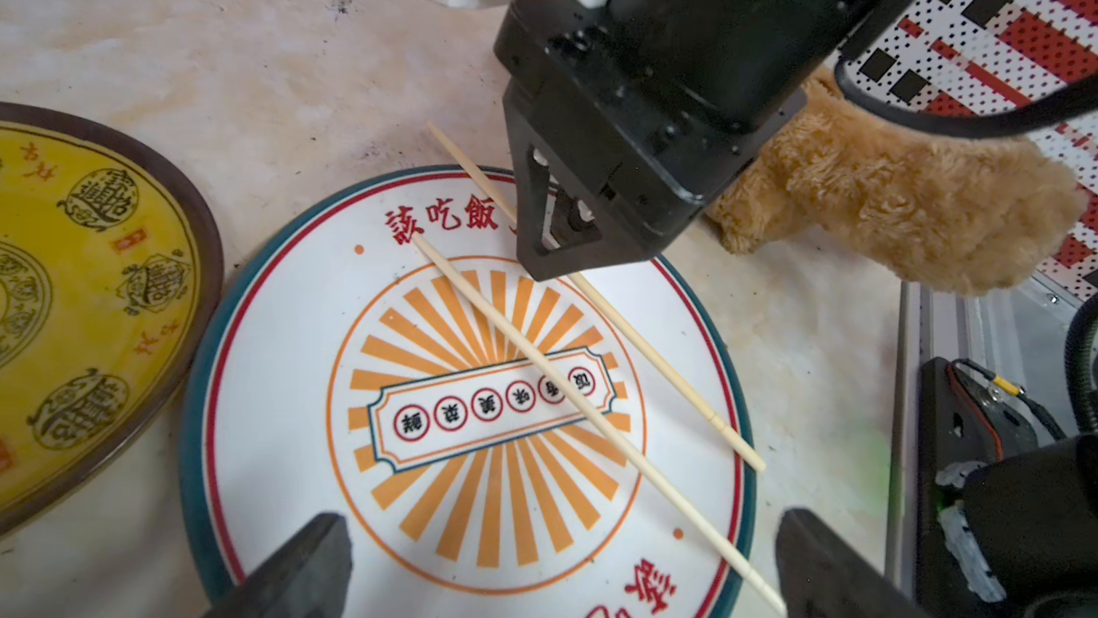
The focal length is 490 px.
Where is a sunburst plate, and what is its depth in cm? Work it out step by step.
Location: (279, 432)
Endpoints: (182, 428), (748, 421)
Apparent size = √((748 − 182)² + (428 − 421)²) = 566 px
Physical size ≈ 19.5 cm
Depth = focal length × physical size / apparent size = 490 × 19.5 / 566 = 16.9 cm
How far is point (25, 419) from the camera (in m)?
0.14
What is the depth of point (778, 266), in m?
0.31
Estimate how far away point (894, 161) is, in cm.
22.3
